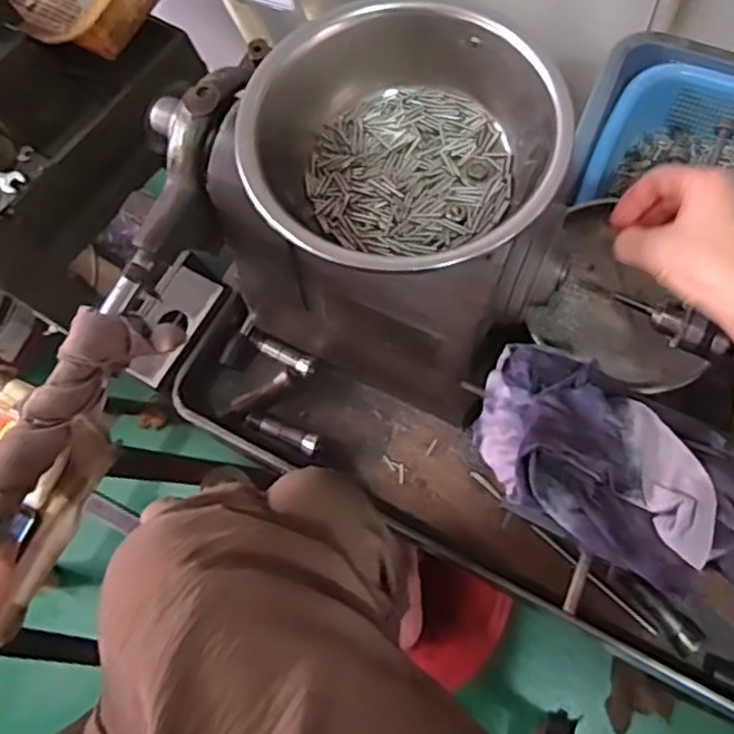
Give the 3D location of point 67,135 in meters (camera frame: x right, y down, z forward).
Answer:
(-0.351, -0.278, 0.787)

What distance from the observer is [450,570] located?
0.912 metres

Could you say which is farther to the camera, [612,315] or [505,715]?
[505,715]

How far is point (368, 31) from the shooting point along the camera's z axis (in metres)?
0.374

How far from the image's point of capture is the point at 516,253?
39.7 cm

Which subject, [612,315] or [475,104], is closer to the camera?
[475,104]

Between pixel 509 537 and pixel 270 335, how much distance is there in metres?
0.294

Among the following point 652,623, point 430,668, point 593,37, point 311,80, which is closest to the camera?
point 311,80

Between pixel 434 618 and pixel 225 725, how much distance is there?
0.558 meters

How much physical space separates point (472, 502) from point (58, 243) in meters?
0.591

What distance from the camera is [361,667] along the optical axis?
42.6cm

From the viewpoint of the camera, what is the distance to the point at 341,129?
41.6 cm

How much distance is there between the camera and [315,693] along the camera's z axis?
39.8 cm

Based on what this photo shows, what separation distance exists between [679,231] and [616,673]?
1.035 meters

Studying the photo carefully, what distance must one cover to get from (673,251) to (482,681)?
99.7 cm

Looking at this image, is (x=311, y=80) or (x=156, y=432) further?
(x=156, y=432)

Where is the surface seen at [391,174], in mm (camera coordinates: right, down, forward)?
(16, -122, 403)

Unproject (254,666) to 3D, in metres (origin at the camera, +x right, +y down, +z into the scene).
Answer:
(-0.057, 0.152, 0.399)

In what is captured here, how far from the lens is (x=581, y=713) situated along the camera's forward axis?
3.867ft

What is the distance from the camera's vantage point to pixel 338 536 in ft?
1.703

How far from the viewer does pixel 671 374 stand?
0.454m

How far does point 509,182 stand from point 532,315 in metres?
0.125

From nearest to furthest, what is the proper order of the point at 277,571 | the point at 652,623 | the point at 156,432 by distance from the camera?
1. the point at 277,571
2. the point at 652,623
3. the point at 156,432
